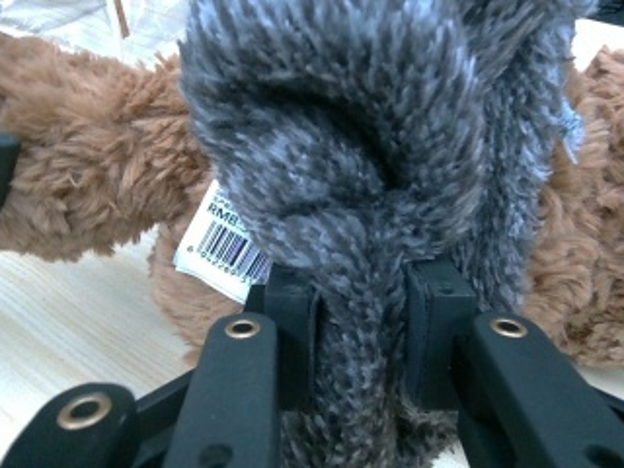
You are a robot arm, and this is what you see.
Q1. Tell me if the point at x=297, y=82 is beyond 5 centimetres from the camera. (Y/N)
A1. Y

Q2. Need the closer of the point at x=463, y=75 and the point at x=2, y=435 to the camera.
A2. The point at x=463, y=75

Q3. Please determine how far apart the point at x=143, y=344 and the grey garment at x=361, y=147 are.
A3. 16.0 centimetres

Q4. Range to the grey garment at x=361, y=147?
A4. 8.2 centimetres

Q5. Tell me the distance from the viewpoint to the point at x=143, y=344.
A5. 19.6 centimetres

